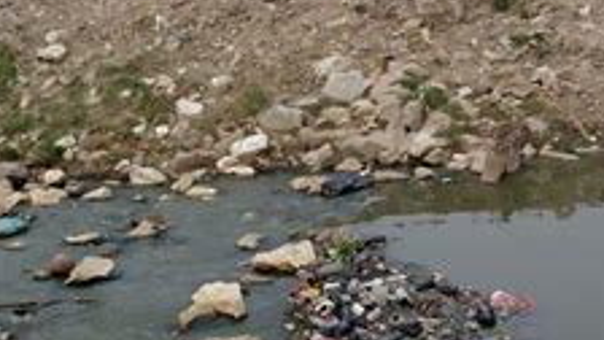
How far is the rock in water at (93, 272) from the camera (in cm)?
871.1
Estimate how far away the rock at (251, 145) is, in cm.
1107.0
